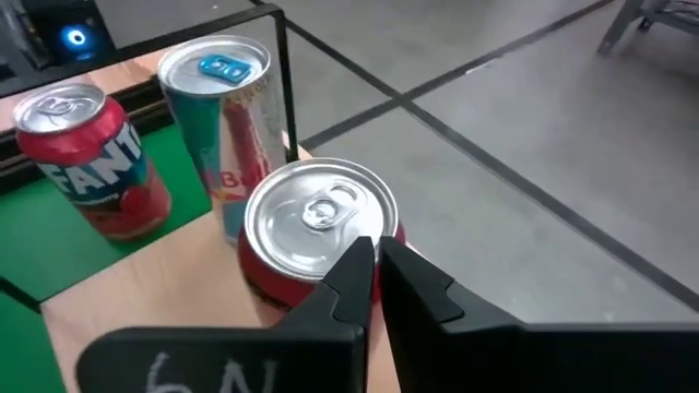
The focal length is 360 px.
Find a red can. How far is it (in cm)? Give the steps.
Position in the image: (76, 132)
Endpoints: (61, 191), (130, 125)
Span in pixels = sqrt((130 - 61)**2 + (191 - 125)**2) = 95 px
True span ~ 6.5 cm
Depth = focal length * true span / span in pixels = 360 * 6.5 / 95 = 24.6 cm
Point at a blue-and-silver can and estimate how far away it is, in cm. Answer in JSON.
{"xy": [216, 78], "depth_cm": 16.3}
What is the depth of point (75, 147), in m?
0.23
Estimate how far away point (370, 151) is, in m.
1.58
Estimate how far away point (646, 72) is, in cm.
207.3
